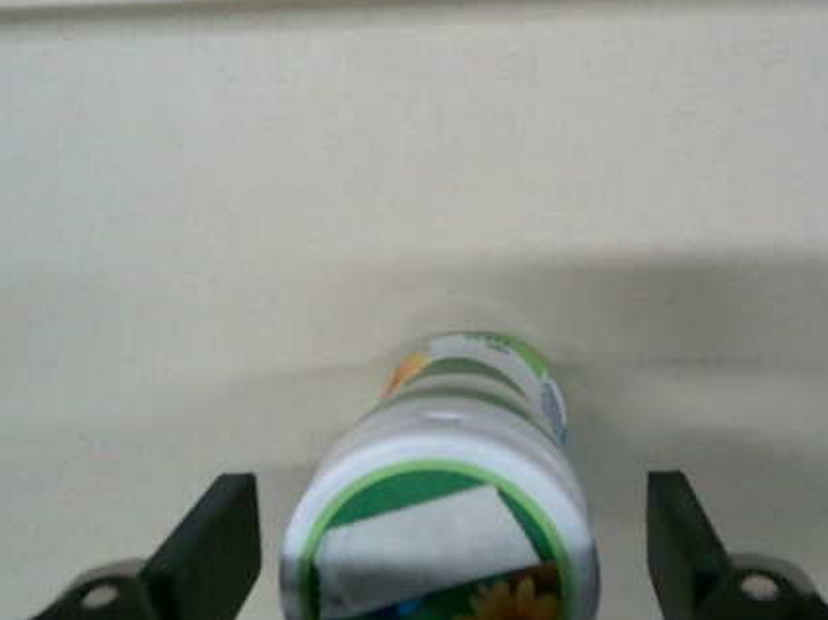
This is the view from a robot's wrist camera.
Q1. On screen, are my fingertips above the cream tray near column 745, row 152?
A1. no

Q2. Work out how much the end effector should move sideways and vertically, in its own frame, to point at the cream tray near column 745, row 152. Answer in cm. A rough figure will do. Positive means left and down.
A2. [-7, -7]

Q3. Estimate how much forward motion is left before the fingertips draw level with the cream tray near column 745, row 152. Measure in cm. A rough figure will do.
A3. 5

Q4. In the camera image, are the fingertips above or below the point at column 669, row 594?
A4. above

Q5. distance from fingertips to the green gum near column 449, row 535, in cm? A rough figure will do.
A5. 3

